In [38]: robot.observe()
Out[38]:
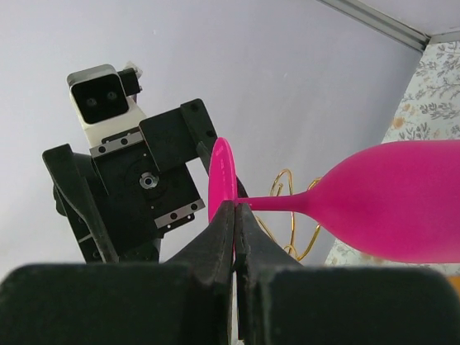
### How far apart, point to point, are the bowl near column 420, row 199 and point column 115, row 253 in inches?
7.3 inches or so.

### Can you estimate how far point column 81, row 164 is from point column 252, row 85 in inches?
It comes to 21.4 inches.

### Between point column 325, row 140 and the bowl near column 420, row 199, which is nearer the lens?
Closer: the bowl near column 420, row 199

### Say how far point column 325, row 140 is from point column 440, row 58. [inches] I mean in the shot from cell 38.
roughly 11.9 inches

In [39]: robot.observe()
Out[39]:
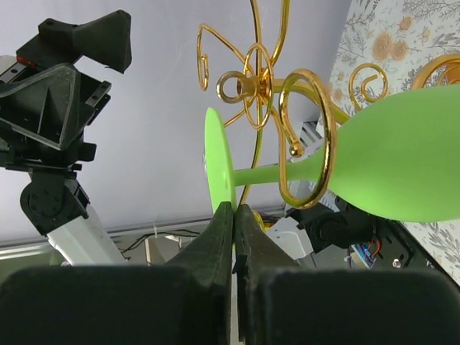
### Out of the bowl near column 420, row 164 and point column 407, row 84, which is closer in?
The bowl near column 420, row 164 is in front.

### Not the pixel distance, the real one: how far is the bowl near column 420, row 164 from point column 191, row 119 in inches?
roughly 23.9 inches

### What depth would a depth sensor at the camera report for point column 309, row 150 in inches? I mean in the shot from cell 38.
I'd say 32.1 inches.

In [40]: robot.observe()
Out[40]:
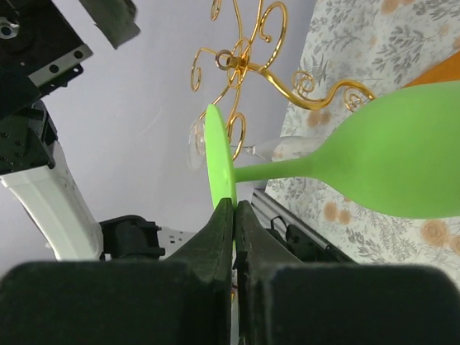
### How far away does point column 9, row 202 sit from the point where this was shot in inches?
Around 28.1 inches.

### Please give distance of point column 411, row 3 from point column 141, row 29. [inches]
It's about 21.1 inches.

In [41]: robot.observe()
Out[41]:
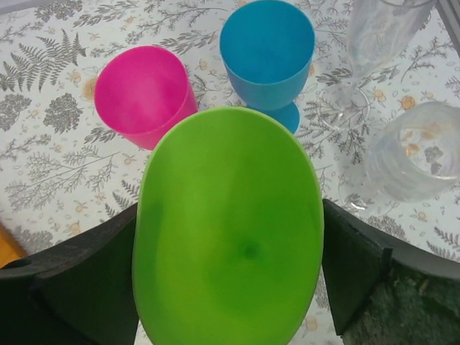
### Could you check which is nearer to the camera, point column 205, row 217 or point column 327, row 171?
Point column 205, row 217.

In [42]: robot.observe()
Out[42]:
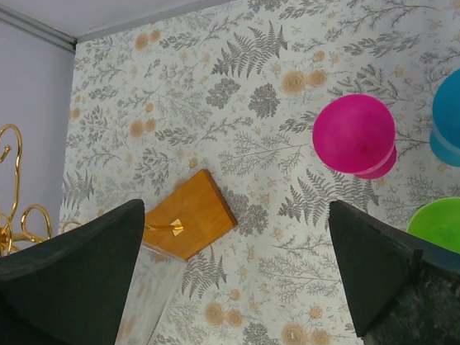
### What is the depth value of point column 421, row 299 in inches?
That's 2.9 inches.

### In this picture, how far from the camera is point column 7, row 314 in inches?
2.5 inches or so.

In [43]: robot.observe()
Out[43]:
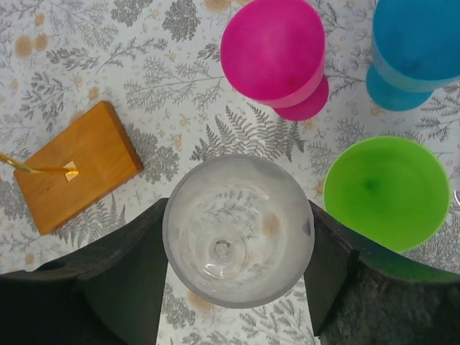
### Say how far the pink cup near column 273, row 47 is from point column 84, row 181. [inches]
~13.6 inches

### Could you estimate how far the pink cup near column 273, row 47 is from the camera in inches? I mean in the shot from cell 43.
Approximately 12.3 inches.

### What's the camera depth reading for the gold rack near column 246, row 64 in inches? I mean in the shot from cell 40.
14.0 inches.

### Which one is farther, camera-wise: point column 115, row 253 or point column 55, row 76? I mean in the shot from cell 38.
My answer is point column 55, row 76.

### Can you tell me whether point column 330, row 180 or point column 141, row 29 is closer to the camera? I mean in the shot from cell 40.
Point column 330, row 180 is closer.

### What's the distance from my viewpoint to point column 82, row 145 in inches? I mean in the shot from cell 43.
Approximately 19.3 inches.

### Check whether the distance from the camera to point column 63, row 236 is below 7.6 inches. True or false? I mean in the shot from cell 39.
false

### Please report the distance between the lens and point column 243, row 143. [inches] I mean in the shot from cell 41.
About 5.4 inches from the camera.

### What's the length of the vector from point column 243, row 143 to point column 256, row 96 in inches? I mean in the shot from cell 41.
Close to 6.3 inches.

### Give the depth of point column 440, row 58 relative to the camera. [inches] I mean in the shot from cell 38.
Depth: 26.7 inches.

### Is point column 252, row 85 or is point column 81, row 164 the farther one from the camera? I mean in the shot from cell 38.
Point column 252, row 85 is more distant.

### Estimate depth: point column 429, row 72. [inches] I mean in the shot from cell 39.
Approximately 10.0 inches.

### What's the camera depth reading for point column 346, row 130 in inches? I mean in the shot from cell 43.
Point column 346, row 130 sits about 15.2 inches away.

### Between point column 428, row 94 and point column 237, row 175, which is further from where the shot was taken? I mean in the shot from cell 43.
Point column 428, row 94 sits farther back.

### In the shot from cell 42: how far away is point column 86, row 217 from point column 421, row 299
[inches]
31.4 inches or so.

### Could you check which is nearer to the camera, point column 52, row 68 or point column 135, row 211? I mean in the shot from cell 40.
Point column 52, row 68 sits closer.

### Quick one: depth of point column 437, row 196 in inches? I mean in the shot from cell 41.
15.0 inches from the camera.

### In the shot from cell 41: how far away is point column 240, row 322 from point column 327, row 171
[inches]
It comes to 12.0 inches.

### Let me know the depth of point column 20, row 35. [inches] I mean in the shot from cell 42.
Around 30.8 inches.

